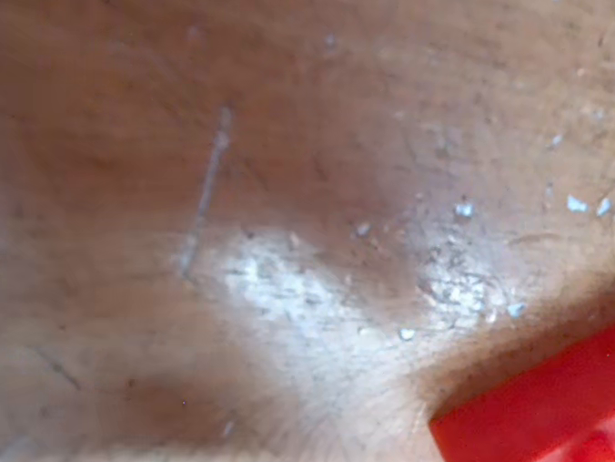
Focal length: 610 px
- Is distance camera to the surface at (115, 153) smaller than 50 mm? (yes/no)
- No
- Say how far the surface at (515, 239) is from the surface at (157, 87). (Unit: millimetres)
- Approximately 54 mm
- The surface at (115, 153) and the surface at (403, 22): distance in millimetres?
- Approximately 37 mm
- I want to know how far the surface at (166, 179) is from the surface at (117, 77). (Unit: millimetres)
- Approximately 12 mm
